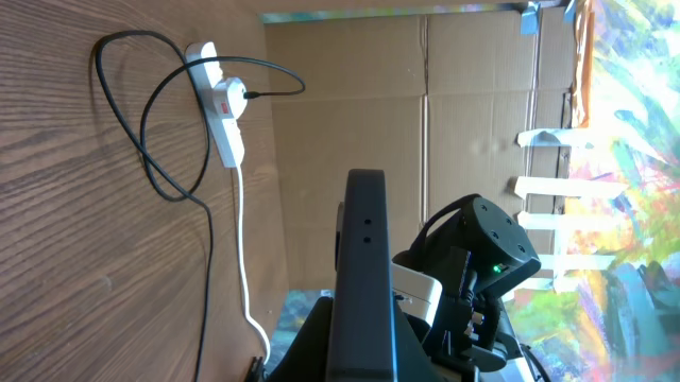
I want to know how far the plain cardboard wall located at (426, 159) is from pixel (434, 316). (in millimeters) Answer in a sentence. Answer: Measured point to point, the plain cardboard wall located at (426, 159) and pixel (434, 316) are 908 millimetres apart.
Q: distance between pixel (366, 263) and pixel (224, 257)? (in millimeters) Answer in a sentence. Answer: A string stretched from pixel (366, 263) to pixel (224, 257) would measure 557 millimetres.
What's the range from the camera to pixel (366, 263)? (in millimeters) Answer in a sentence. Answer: Looking through the camera, pixel (366, 263) is about 86 millimetres away.
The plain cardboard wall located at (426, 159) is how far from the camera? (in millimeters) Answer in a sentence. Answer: The camera sees the plain cardboard wall located at (426, 159) at a depth of 1033 millimetres.
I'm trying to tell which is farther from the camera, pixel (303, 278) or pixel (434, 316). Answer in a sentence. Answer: Of pixel (303, 278) and pixel (434, 316), the one farther from the camera is pixel (303, 278).
